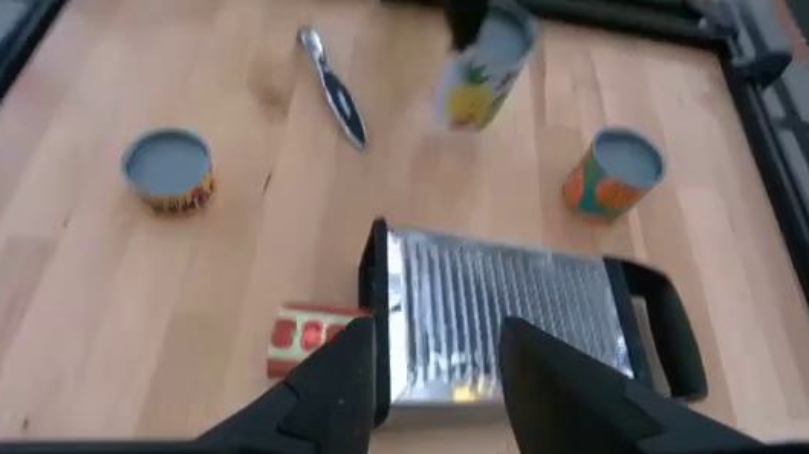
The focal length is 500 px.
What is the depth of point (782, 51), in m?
0.544
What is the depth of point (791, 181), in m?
0.482
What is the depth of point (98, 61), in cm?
45.3
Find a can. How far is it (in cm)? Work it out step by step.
Position in the image: (617, 171)
Edges: (576, 210), (646, 139)
Size in pixels = √((646 - 576)² + (210 - 139)²) = 100 px
Actual size ≈ 8.2 cm
Depth = focal length × actual size / size in pixels = 500 × 8.2 / 100 = 41.0 cm
